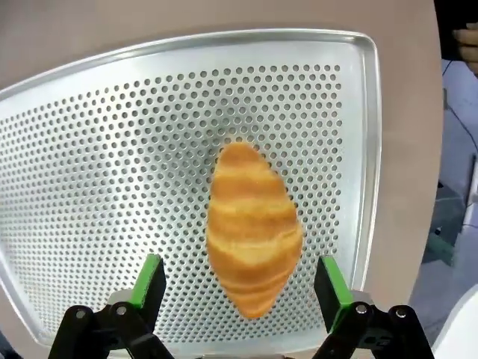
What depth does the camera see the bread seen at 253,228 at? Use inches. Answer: approximately 6.5 in
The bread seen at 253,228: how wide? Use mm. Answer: approximately 66 mm
